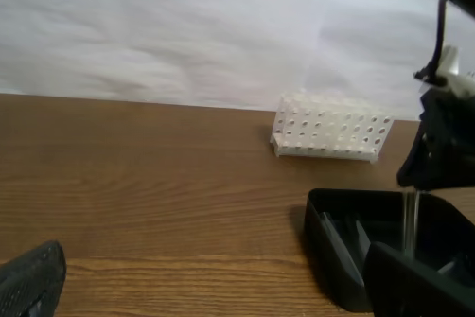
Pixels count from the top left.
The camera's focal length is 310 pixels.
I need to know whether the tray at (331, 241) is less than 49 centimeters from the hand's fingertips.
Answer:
Yep.
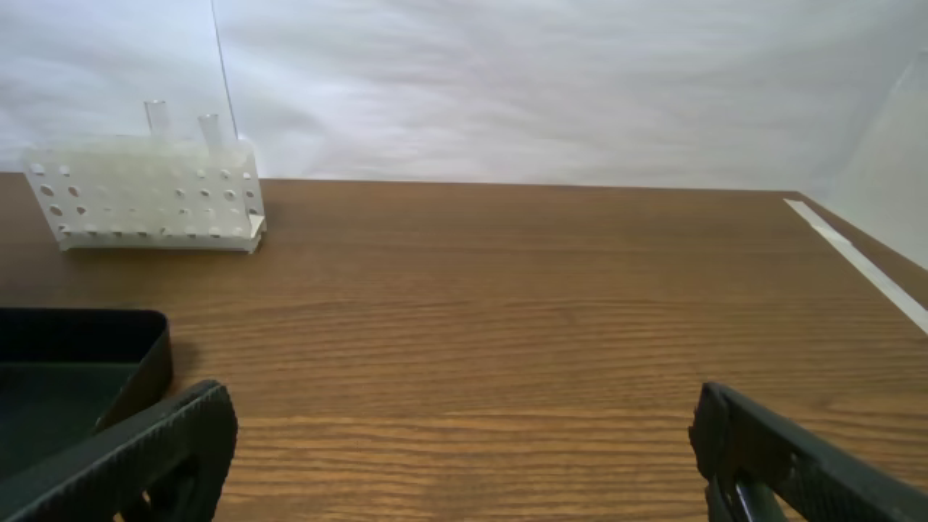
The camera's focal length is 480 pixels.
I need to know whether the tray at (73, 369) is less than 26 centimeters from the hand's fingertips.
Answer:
Nope.
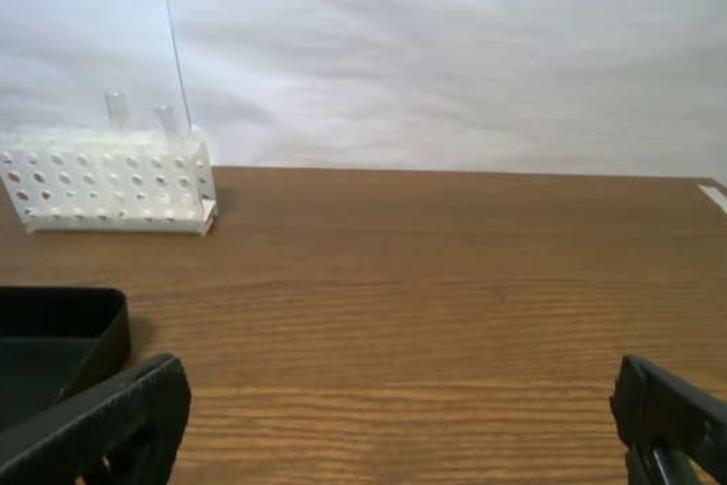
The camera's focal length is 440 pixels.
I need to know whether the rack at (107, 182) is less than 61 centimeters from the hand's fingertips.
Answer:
Yep.
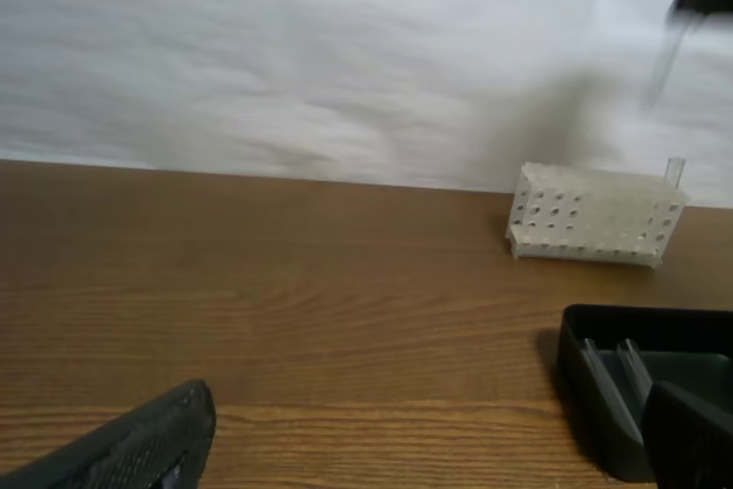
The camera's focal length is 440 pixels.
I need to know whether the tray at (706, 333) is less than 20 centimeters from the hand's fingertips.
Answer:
Nope.
